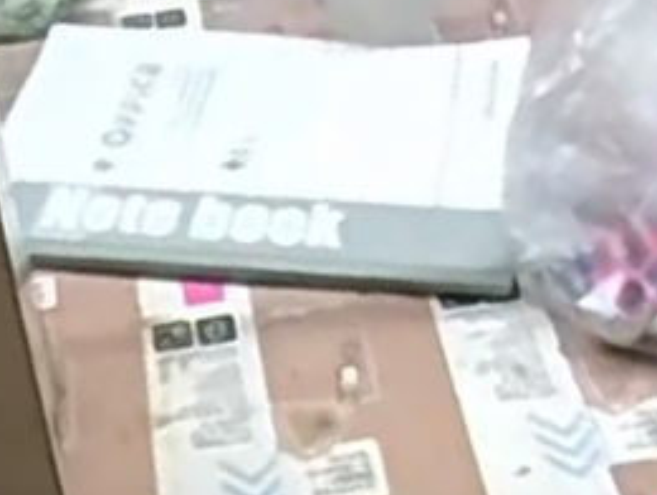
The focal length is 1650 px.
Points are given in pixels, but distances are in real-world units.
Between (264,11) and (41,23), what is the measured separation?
0.09 metres

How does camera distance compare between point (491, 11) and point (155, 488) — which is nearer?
point (155, 488)

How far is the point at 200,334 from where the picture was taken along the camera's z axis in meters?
0.54

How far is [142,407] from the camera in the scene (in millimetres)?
519

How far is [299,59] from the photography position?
641mm

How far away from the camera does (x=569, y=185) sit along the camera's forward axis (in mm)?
543

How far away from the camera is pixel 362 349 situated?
531 millimetres

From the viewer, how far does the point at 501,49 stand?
62.8cm

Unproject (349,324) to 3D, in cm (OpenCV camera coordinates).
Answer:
(0.7, 2.5, 54.0)

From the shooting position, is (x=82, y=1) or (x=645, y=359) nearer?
(x=645, y=359)

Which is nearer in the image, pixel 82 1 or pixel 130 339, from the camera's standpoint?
pixel 130 339

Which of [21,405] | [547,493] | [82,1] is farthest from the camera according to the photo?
[82,1]

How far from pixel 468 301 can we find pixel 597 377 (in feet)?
0.17

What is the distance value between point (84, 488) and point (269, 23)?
0.24m

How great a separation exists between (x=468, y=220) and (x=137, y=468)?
5.51 inches

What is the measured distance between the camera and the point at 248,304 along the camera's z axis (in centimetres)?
54.9

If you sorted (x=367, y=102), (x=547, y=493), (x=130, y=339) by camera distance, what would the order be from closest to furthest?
1. (x=547, y=493)
2. (x=130, y=339)
3. (x=367, y=102)

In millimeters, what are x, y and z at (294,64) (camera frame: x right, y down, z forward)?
(-13, -71, 639)

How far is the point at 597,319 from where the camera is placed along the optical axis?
52.0cm

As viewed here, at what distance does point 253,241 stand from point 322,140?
5.7cm

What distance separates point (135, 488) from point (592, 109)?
18.8 centimetres

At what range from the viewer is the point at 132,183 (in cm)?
58.5

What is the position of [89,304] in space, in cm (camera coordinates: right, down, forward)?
(-8.0, 1.9, 55.3)
